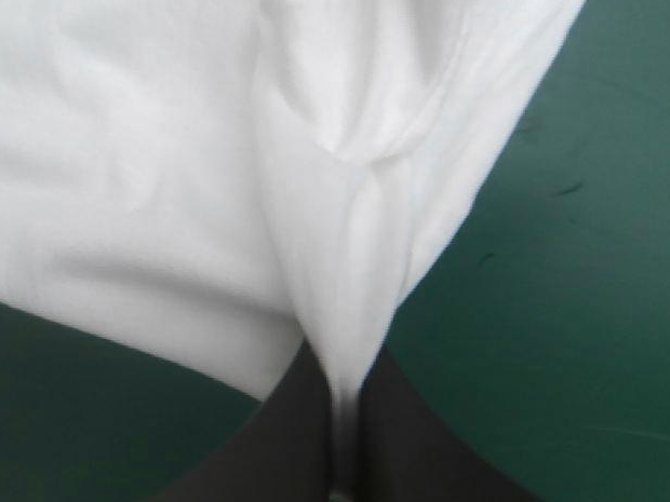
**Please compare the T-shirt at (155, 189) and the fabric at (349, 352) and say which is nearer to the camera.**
The fabric.

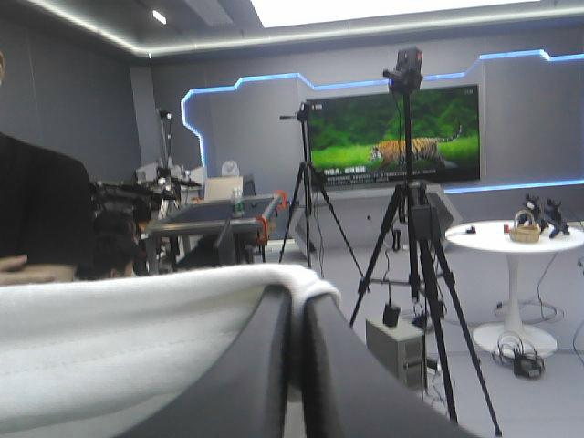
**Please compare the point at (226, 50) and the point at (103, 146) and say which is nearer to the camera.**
The point at (103, 146).

